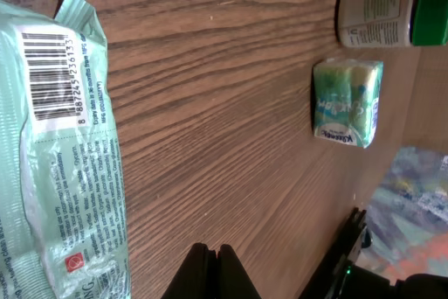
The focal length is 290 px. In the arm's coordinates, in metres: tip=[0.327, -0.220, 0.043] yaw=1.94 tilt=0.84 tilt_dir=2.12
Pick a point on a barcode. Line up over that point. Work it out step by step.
Barcode: pixel (50, 52)
Going straight down, the gripper lands at: (117, 204)
Offset right in the image ~ -0.027 m
Offset up in the image ~ 0.064 m
Image right, in the arm's axes = (cos(yaw), sin(yaw)) = (cos(1.94), sin(1.94)) = (-0.361, 0.933)
Image up, in the arm's axes = (-sin(yaw), cos(yaw)) = (-0.933, -0.361)
Move = offset right * image right + offset up * image up = -0.027 * (-0.361, 0.933) + 0.064 * (-0.933, -0.361) = (-0.050, -0.048) m
Target = tip + move = (0.327, -0.220) + (-0.050, -0.048) = (0.277, -0.268) m
Distance to move = sqrt((-0.050)**2 + (-0.048)**2) = 0.069 m
Lined up to begin with (within 0.02 m)? 0.069 >= 0.02, so no
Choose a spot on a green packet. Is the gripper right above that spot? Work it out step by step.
Green packet: pixel (29, 257)
Going straight down, the gripper lands at: (117, 204)
Offset right in the image ~ -0.043 m
Offset up in the image ~ 0.008 m (as if seen from straight overhead; perspective puts the point's pixel below the landing spot)
Image right, in the arm's axes = (cos(yaw), sin(yaw)) = (cos(1.94), sin(1.94)) = (-0.361, 0.933)
Image up, in the arm's axes = (-sin(yaw), cos(yaw)) = (-0.933, -0.361)
Move = offset right * image right + offset up * image up = -0.043 * (-0.361, 0.933) + 0.008 * (-0.933, -0.361) = (0.008, -0.043) m
Target = tip + move = (0.327, -0.220) + (0.008, -0.043) = (0.335, -0.263) m
Distance to move = sqrt(0.008**2 + (-0.043)**2) = 0.044 m
Lined up (within 0.02 m)? 0.044 >= 0.02, so no
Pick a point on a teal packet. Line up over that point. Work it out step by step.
Teal packet: pixel (347, 79)
Going straight down, the gripper lands at: (117, 204)
Offset right in the image ~ 0.199 m
Offset up in the image ~ 0.052 m
Image right, in the arm's axes = (cos(yaw), sin(yaw)) = (cos(1.94), sin(1.94)) = (-0.361, 0.933)
Image up, in the arm's axes = (-sin(yaw), cos(yaw)) = (-0.933, -0.361)
Move = offset right * image right + offset up * image up = 0.199 * (-0.361, 0.933) + 0.052 * (-0.933, -0.361) = (-0.120, 0.167) m
Target = tip + move = (0.327, -0.220) + (-0.120, 0.167) = (0.207, -0.053) m
Distance to move = sqrt((-0.120)**2 + 0.167**2) = 0.206 m
Lined up to begin with (within 0.02 m)? 0.206 >= 0.02, so no
